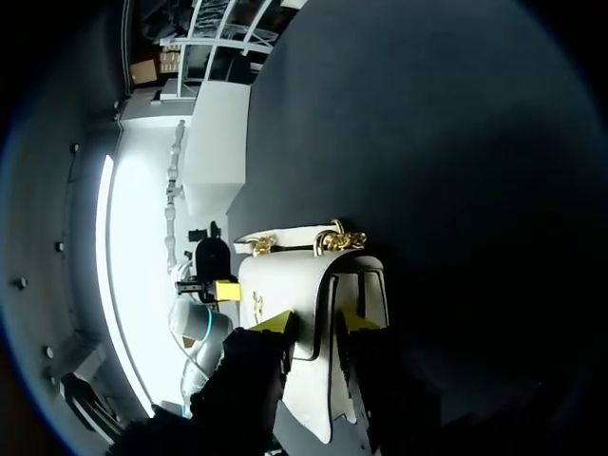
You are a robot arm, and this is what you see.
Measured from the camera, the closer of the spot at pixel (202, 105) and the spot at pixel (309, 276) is the spot at pixel (309, 276).
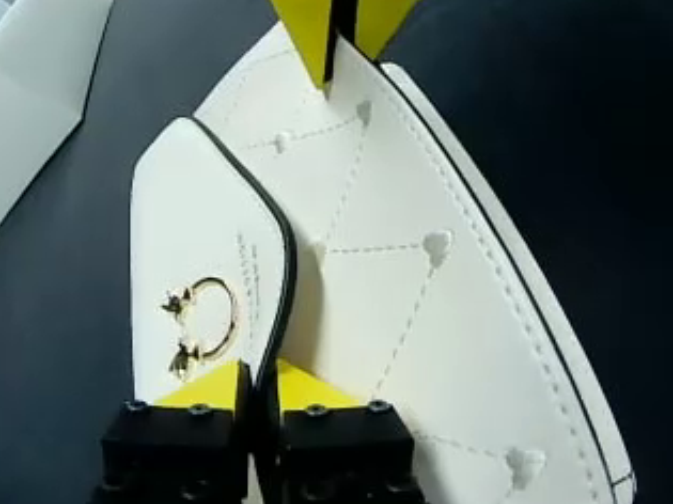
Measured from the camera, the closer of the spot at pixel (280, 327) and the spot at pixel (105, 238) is the spot at pixel (280, 327).
